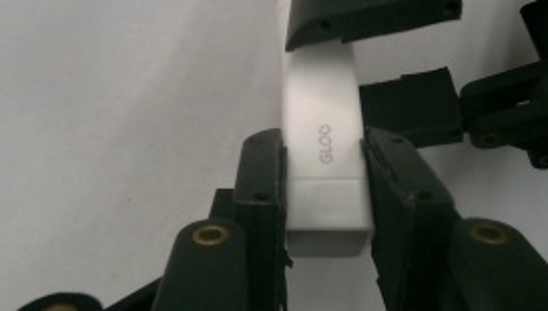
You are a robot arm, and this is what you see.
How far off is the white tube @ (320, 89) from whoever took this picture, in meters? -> About 0.092m
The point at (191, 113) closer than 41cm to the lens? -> Yep
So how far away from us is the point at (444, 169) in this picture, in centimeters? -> About 18.3cm
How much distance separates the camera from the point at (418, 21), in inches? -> About 3.3in
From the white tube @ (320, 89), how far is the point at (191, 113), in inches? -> About 3.9in
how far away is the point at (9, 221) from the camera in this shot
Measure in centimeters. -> About 16.2cm
